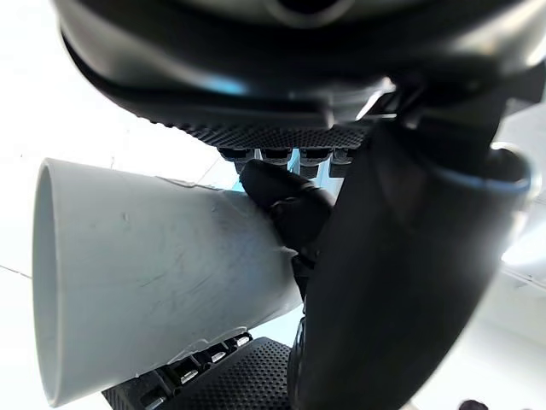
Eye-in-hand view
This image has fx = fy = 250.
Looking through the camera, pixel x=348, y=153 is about 97 mm away.
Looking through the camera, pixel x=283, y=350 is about 145 mm away.
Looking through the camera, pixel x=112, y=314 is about 63 mm away.
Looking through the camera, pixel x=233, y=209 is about 93 mm away.
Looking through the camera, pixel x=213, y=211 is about 88 mm away.
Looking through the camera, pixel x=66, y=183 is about 66 mm away.
